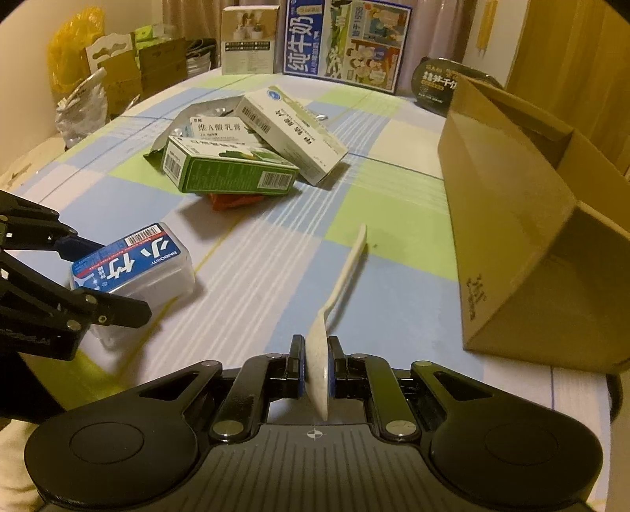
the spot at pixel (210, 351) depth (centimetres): 17.1
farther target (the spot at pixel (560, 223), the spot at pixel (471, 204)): spot at pixel (471, 204)
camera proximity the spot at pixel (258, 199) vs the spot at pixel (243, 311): spot at pixel (243, 311)
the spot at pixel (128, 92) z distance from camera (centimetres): 89.5
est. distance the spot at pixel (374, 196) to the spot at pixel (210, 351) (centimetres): 21.9
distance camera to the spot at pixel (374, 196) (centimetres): 29.5
